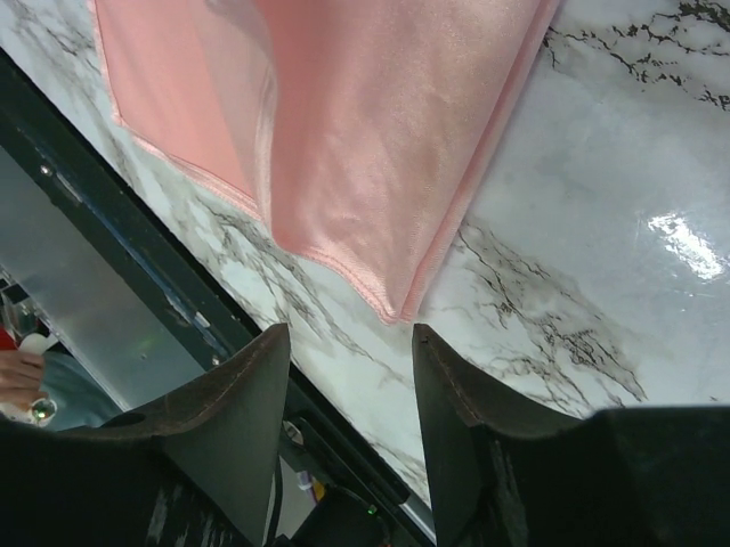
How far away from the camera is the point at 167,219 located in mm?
340

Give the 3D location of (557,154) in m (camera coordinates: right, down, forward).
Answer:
(0.066, -0.043, 0.156)

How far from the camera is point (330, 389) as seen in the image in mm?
333

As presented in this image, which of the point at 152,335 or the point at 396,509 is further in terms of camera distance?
the point at 152,335

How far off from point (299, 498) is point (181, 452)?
488 mm

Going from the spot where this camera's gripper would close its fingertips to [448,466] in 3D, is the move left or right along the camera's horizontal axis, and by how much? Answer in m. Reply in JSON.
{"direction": "right", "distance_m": 0.022}

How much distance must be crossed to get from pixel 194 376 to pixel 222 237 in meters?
0.236

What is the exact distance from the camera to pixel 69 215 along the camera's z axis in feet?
1.466

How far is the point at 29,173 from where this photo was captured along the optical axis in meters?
0.449

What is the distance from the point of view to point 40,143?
0.398 metres

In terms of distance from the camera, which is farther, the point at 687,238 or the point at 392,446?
the point at 392,446

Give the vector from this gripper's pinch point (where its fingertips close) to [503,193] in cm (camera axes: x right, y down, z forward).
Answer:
(5.9, -5.2, 2.6)

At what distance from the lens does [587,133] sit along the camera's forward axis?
0.482 ft

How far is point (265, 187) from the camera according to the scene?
23.9cm

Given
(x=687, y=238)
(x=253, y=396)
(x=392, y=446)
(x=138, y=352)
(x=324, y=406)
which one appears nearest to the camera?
(x=253, y=396)

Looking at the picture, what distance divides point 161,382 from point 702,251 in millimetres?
577

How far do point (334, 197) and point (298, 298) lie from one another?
0.093m

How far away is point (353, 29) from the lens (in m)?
0.172

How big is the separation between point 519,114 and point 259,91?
4.95 inches

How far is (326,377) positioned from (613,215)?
228 millimetres

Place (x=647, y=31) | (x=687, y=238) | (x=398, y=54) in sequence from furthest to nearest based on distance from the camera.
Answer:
(x=398, y=54)
(x=687, y=238)
(x=647, y=31)

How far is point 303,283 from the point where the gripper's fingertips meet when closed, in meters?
0.138

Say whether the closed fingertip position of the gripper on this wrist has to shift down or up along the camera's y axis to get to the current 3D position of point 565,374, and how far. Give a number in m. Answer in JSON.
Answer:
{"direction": "down", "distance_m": 0.025}

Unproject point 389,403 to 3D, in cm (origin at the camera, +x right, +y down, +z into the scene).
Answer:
(1.4, 8.5, 29.8)

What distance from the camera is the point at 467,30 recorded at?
0.493 ft

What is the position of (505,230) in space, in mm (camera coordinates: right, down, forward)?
(56, -18, 183)

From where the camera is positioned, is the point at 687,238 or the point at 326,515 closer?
the point at 687,238
